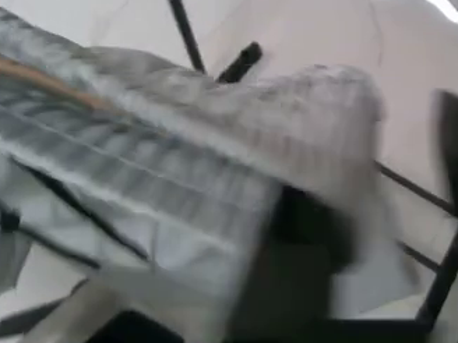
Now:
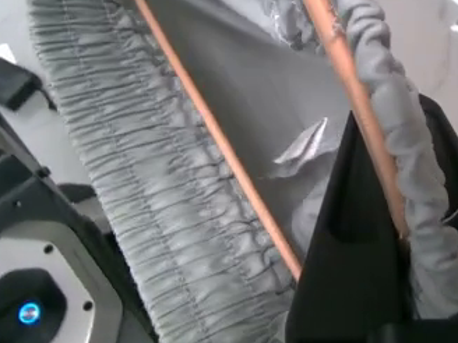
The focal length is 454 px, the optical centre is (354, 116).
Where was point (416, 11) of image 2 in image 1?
out of view
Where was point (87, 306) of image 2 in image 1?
out of view
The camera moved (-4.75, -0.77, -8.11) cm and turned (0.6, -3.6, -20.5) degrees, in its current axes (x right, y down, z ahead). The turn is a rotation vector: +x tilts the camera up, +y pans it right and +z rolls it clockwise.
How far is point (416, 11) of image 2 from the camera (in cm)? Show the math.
Same point in image 1: out of view, so can't triangulate
Depth: about 146.0 cm
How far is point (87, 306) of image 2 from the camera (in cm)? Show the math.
Same point in image 1: out of view, so can't triangulate
Depth: about 37.1 cm
